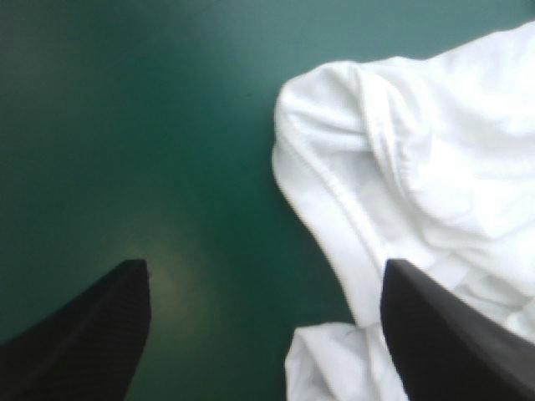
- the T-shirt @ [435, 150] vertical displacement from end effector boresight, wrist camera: 1.6cm up
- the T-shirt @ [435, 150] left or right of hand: Right
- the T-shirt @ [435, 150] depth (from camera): 19.3cm
